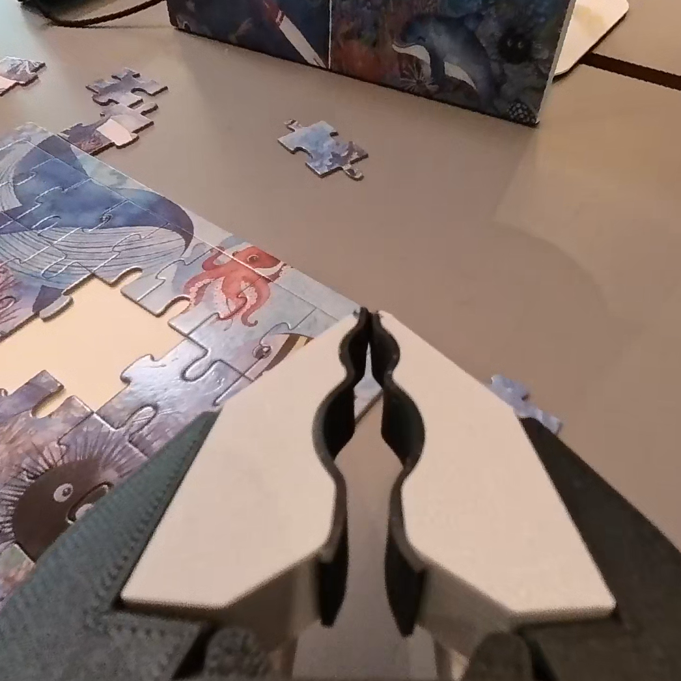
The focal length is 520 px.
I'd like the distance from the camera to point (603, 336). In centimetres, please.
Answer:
22.0 centimetres
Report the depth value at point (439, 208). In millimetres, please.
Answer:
280 millimetres
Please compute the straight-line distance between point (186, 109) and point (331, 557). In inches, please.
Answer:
13.9 inches
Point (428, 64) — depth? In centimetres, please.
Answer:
33.7 centimetres
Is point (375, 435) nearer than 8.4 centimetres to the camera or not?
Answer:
No
